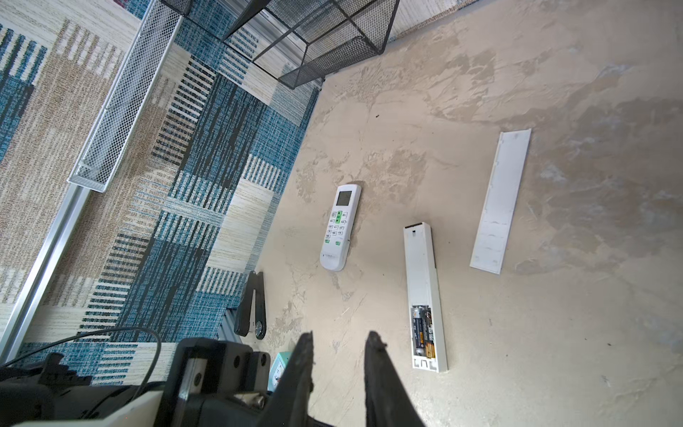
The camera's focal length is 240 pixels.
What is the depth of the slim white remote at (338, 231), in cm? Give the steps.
Physical size ≈ 14.7 cm
Endpoints: (330, 269), (350, 184)
Apparent size = √((350 − 330)² + (269 − 184)²) = 87 px
Depth = focal length × physical size ÷ apparent size = 240 × 14.7 ÷ 87 = 40.6 cm
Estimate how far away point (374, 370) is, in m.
0.074
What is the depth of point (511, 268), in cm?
23.7
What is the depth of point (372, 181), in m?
0.422
